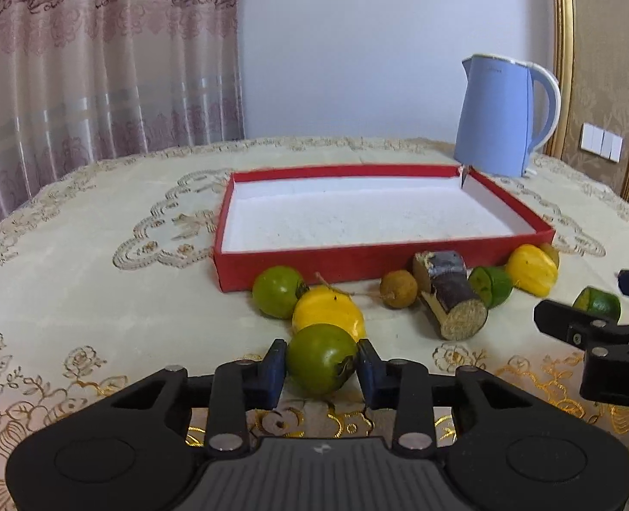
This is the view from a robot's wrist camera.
- the green tomato at (323, 359) distance from the red tray at (307, 270): 10.5 cm
- the surface at (243, 226) distance to camera: 31.9 cm
- the surface at (260, 292)/the green tomato at (323, 359) farther from lens: the surface at (260, 292)
- direct distance the yellow fruit at (327, 313)–the surface at (444, 10): 121.9 cm
- the brown longan at (398, 288) distance from viewpoint: 20.9 cm
- depth of the red tray at (307, 270): 23.1 cm
- the yellow fruit at (327, 313) vs the surface at (444, 10) nearer: the yellow fruit at (327, 313)
- deeper object, the surface at (317, 225) vs the surface at (274, 110): the surface at (274, 110)
